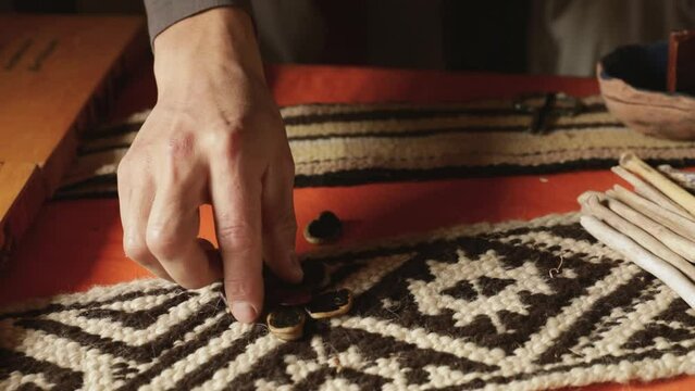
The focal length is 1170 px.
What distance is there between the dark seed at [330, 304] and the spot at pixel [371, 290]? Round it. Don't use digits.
Three centimetres.
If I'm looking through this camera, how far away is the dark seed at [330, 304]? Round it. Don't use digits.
Sixty centimetres.
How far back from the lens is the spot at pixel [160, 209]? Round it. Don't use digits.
Fifty-four centimetres.
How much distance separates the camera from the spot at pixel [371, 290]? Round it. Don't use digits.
Sixty-one centimetres.
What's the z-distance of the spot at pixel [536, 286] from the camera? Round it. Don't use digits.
Sixty-one centimetres.
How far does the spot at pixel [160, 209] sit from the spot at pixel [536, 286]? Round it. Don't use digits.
Twenty centimetres.
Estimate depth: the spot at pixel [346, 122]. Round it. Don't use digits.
Seventy-seven centimetres.
